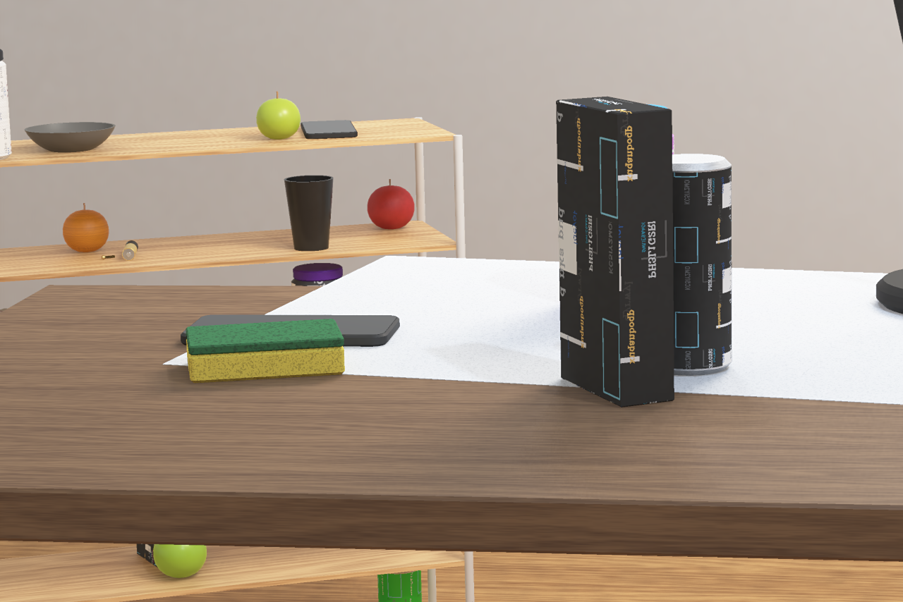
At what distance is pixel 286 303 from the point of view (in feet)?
5.57

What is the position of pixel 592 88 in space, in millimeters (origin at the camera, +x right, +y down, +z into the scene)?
(297, -447, 4792)

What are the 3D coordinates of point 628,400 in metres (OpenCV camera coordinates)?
(0.105, 0.059, 1.354)

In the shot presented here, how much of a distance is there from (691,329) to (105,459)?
1.246 feet

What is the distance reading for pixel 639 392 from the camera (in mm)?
1356

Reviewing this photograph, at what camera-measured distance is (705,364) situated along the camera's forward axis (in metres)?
1.43

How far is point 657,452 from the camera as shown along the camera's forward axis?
1.25 m

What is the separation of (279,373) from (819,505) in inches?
16.78

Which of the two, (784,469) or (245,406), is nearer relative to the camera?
(784,469)

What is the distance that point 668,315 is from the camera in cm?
135.4

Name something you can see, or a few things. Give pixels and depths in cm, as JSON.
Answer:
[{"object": "can", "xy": [702, 263], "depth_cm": 141.2}, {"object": "box", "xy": [616, 249], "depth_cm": 133.8}]

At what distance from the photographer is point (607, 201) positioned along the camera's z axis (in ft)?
4.41

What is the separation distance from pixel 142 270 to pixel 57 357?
64.09 inches

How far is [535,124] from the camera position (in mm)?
4878

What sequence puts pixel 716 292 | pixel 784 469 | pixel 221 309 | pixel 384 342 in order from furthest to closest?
pixel 221 309 > pixel 384 342 > pixel 716 292 > pixel 784 469

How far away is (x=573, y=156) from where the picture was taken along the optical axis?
138.1 centimetres

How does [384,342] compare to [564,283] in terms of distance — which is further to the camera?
[384,342]

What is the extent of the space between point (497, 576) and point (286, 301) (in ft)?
7.07
